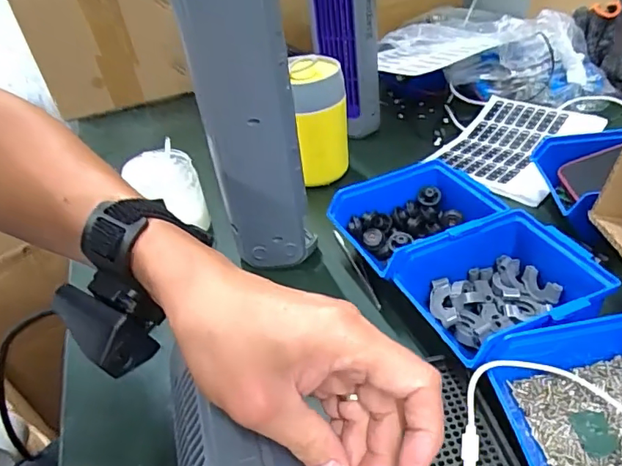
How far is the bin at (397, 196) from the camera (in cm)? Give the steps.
Edges: (351, 251), (472, 180)
True size ≈ 13.5 cm
Apparent size = √((472 - 351)² + (251 - 180)²) = 140 px
Focal length ≈ 510 px
Distance = focal length · true size / apparent size = 510 · 13.5 / 140 = 49.2 cm
